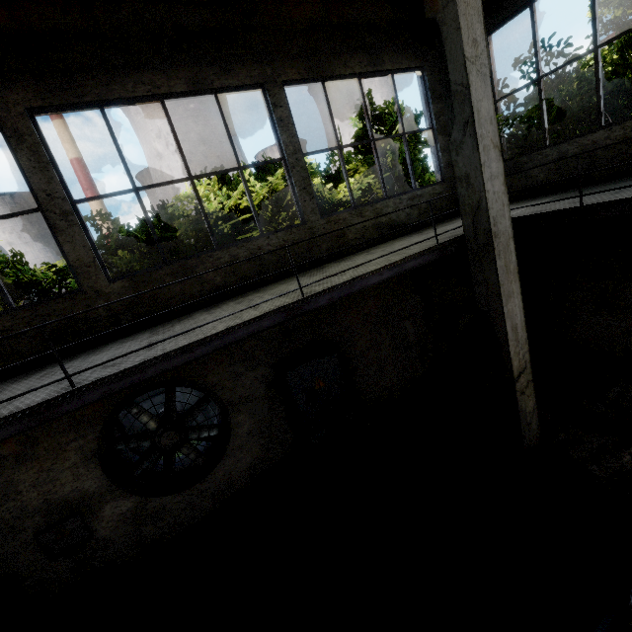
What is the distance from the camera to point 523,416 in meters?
5.43

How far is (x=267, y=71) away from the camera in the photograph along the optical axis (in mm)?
5883

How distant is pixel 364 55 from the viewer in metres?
6.70

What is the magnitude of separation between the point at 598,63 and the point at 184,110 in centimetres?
7643

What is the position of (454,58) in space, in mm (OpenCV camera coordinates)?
(1821, -3377, 4148)

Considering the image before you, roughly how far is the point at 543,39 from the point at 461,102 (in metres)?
5.70

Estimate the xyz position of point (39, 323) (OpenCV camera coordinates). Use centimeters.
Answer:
(-424, 11, 484)

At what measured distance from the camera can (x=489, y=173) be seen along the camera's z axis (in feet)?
14.6

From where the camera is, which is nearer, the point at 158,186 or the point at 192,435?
the point at 158,186

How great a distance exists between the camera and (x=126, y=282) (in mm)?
5277

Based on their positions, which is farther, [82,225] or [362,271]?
[82,225]

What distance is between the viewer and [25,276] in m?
12.2

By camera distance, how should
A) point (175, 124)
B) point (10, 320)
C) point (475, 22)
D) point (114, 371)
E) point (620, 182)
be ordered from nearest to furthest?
point (114, 371) < point (475, 22) < point (10, 320) < point (620, 182) < point (175, 124)

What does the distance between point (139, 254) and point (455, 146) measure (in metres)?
18.5

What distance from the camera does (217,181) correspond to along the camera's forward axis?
12367 millimetres

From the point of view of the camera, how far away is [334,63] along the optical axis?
253 inches

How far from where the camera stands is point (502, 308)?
16.1ft

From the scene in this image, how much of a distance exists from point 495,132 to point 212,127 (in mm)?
76998

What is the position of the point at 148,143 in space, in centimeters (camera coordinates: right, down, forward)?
(-3556, -3660, 6712)

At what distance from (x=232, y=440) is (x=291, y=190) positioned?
17.1ft

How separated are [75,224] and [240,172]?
2.84m

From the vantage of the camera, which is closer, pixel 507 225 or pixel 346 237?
pixel 507 225

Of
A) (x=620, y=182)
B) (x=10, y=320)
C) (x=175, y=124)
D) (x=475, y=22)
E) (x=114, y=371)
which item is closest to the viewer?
(x=114, y=371)
